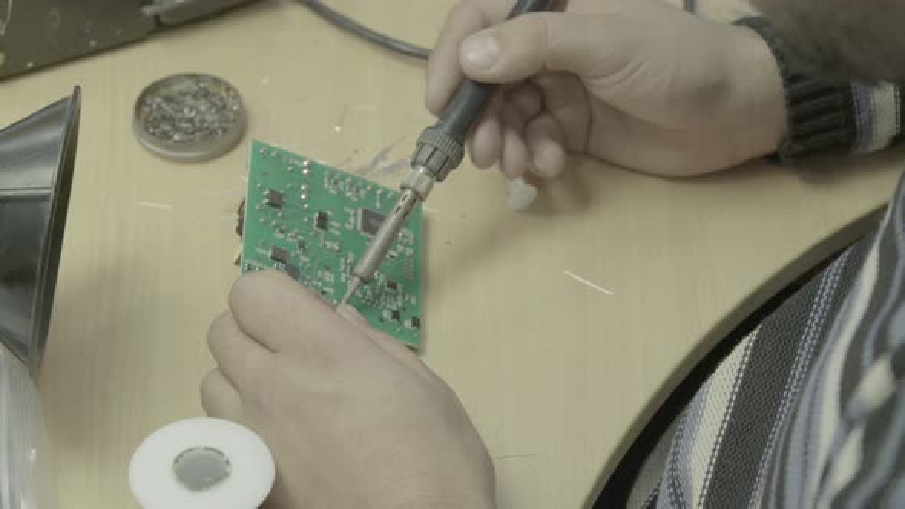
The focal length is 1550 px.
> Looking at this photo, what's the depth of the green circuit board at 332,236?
0.732 m.
